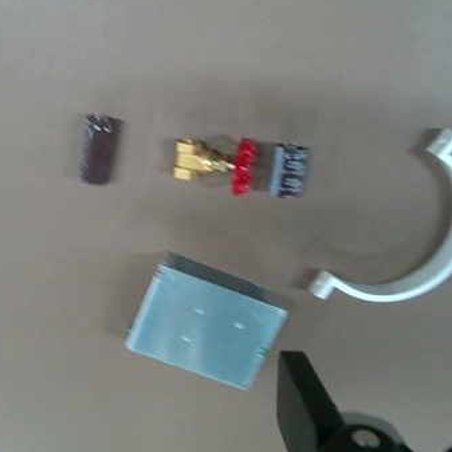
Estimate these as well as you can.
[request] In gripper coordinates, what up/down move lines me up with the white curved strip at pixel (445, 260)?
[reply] Down 0.043m.
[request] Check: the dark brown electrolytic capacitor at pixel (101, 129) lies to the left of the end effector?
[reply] Yes.
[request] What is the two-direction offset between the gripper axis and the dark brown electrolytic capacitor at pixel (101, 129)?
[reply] Left 0.041m, up 0.083m.
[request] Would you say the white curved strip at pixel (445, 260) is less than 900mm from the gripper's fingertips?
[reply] Yes.
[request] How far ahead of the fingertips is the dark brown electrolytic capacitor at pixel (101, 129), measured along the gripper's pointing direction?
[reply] 0.318m.
